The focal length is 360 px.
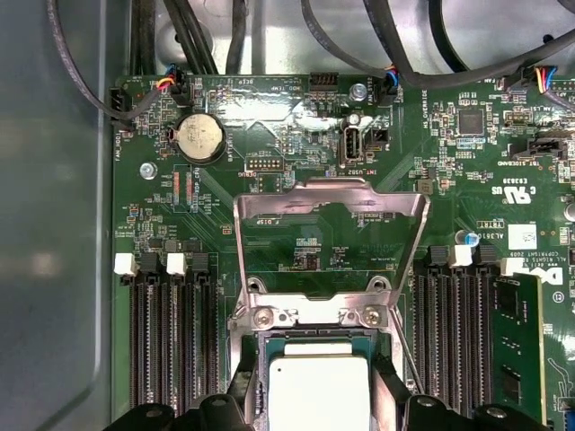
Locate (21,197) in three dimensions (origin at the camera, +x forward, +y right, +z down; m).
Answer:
(0.107, -0.080, -0.007)

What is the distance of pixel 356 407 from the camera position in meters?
0.14

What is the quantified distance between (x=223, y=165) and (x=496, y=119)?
0.417ft

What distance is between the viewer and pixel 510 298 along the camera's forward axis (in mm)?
141

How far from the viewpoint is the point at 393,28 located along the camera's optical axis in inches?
4.65

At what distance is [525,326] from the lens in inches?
5.26

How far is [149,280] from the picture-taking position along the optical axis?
0.467ft

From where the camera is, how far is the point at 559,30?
7.04 inches

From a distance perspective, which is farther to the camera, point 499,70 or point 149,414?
point 499,70

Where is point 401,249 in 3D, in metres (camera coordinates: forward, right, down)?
(0.160, 0.052, 0.013)

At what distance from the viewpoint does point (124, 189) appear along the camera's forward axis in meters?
0.16

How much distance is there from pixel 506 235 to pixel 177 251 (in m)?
0.15

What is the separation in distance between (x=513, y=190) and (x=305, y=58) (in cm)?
11.6

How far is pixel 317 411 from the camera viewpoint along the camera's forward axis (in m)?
0.14

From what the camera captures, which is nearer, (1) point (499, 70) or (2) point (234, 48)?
(1) point (499, 70)

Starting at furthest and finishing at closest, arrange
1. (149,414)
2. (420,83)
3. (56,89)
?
(420,83) > (56,89) > (149,414)

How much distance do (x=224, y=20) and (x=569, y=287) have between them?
0.21 m

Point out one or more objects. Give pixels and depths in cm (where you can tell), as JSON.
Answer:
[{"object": "green motherboard", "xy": [296, 135], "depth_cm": 16.0}, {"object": "cpu cover", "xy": [328, 190]}]
